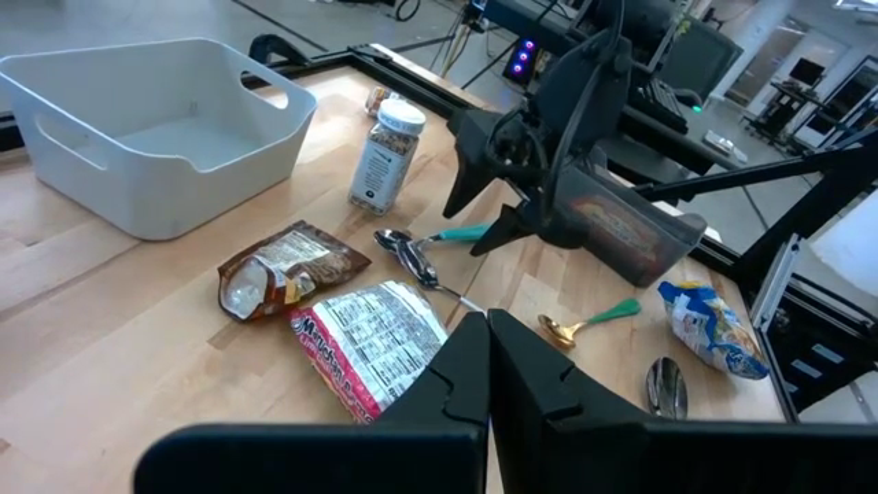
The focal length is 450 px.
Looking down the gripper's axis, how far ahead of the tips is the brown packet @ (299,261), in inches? 9.1 in.
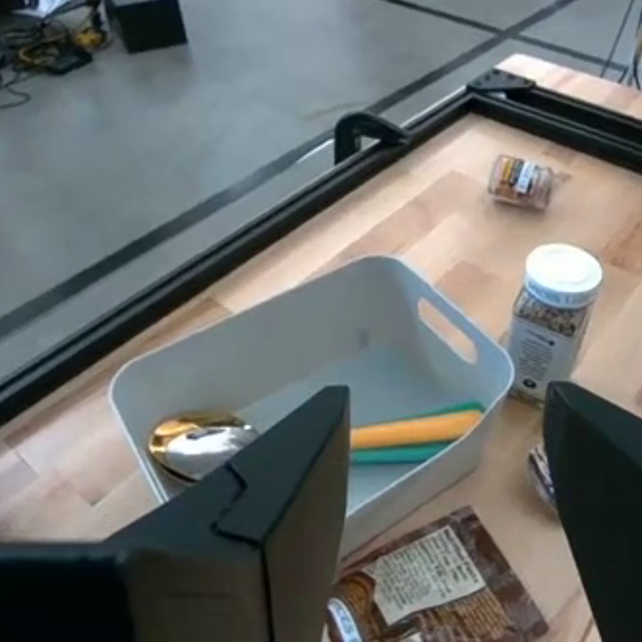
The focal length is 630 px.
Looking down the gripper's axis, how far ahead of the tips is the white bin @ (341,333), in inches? 12.0 in.
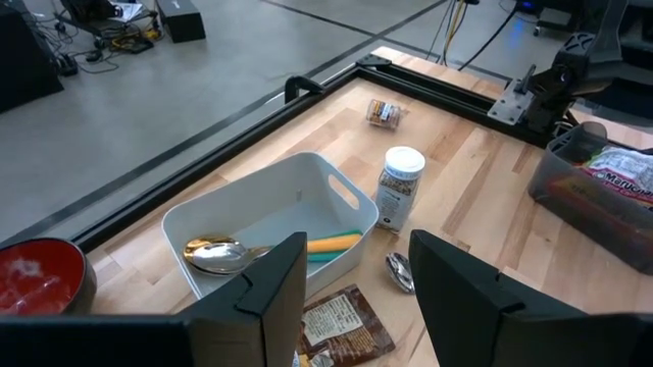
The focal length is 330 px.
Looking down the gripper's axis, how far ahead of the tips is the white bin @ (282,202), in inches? 12.1 in.
